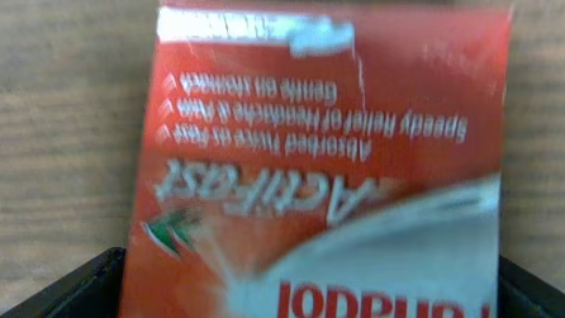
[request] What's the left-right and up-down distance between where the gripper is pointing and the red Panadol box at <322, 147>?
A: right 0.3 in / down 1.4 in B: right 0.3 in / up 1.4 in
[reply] B: right 0.3 in / up 1.4 in
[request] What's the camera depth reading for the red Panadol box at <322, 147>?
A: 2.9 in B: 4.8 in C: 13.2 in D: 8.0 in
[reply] A: 2.9 in
